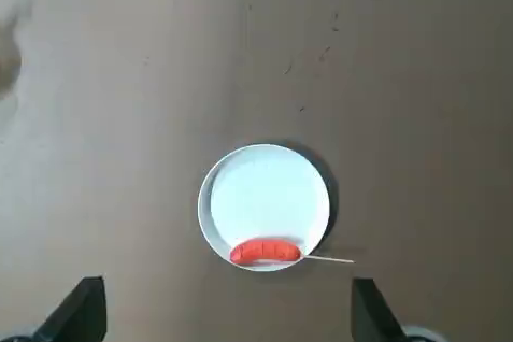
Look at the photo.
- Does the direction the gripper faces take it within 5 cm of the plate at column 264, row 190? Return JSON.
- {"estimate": false}
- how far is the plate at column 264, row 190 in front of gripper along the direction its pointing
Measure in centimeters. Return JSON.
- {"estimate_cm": 43.2}
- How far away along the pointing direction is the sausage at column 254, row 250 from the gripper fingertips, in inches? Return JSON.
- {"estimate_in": 16.1}
